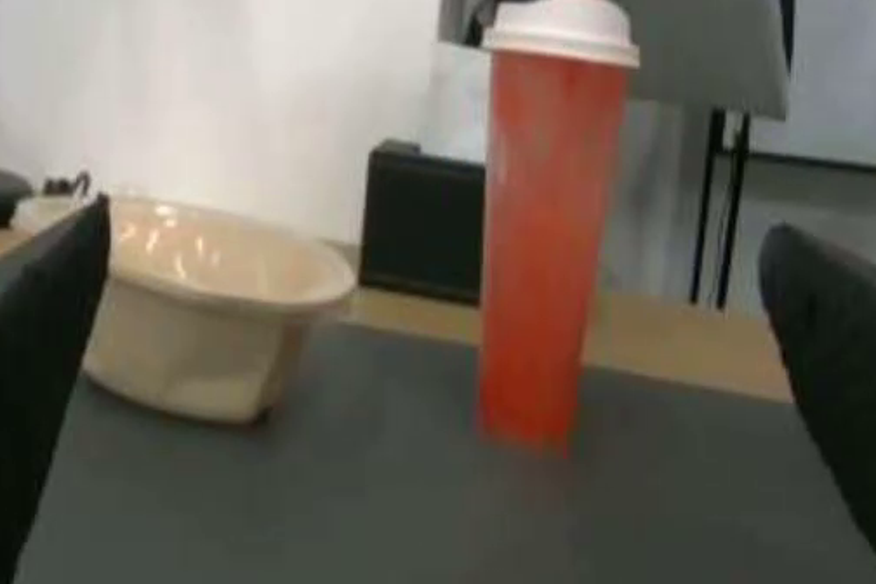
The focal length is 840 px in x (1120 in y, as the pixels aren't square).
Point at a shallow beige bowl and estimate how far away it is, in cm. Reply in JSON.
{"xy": [214, 296], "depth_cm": 41.7}
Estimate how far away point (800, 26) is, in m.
2.589
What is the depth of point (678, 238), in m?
2.897
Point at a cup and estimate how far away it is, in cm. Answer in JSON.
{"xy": [562, 53], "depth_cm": 43.7}
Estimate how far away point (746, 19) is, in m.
1.775
